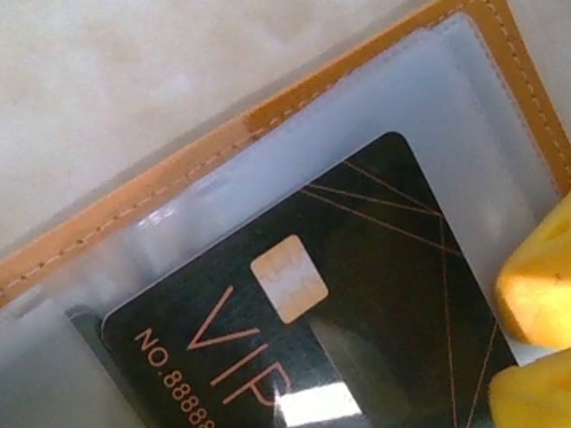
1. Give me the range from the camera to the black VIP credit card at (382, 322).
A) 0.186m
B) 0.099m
B
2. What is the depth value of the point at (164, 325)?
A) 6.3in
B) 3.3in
B
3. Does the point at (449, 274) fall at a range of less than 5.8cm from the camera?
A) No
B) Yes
A
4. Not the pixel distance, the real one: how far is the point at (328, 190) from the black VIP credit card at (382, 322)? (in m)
0.022m.
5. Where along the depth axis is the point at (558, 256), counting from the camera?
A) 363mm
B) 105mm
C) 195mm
B
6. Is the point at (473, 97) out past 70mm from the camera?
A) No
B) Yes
B
